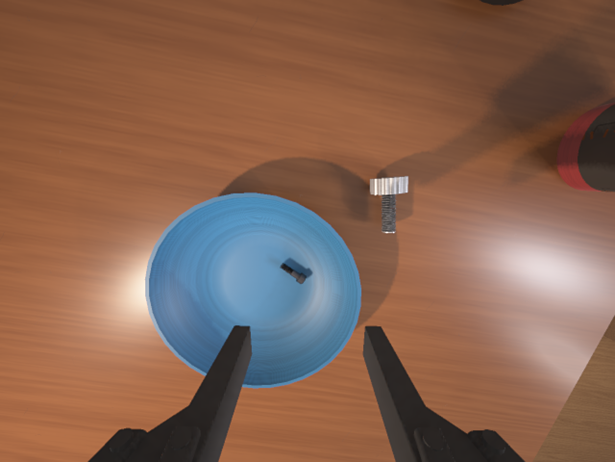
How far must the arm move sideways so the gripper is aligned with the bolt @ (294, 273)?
0.5 in to the left.

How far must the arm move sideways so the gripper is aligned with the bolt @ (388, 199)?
2.5 in to the right.

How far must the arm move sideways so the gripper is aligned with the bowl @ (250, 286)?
2.1 in to the left.

